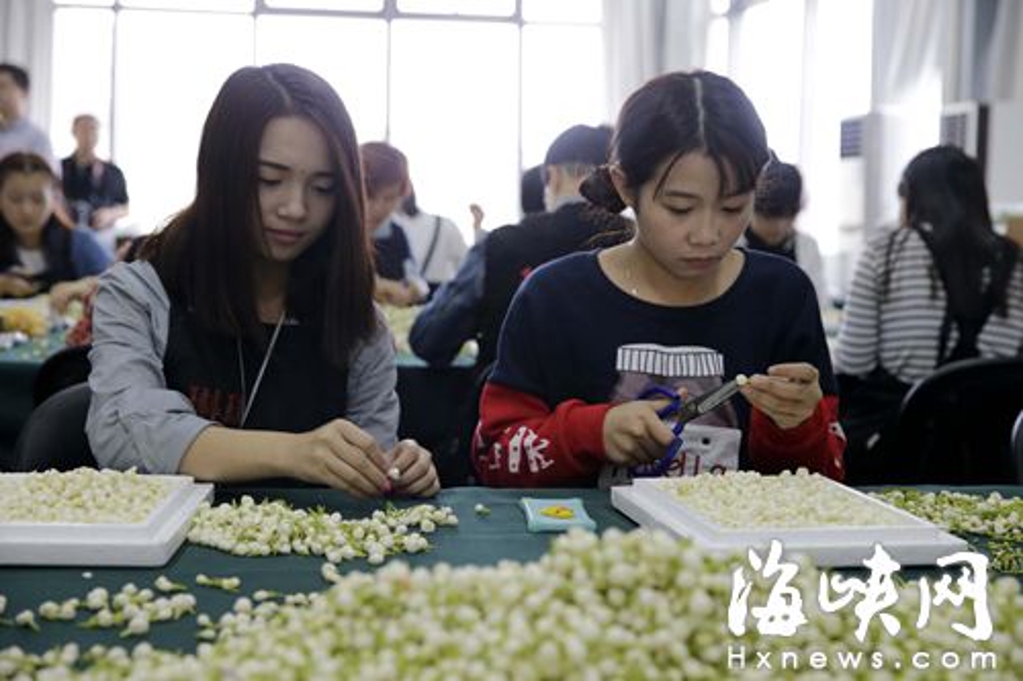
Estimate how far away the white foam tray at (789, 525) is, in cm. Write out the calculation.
Endpoints: (613, 487), (967, 547)
Actual size ≈ 35.7 cm
Size in the image = sqrt((967 - 613)^2 + (547 - 487)^2) = 359 px
Focal length ≈ 1230 px
Distance from the camera = focal length * actual size / size in the image = 1230 * 35.7 / 359 = 122.3 cm
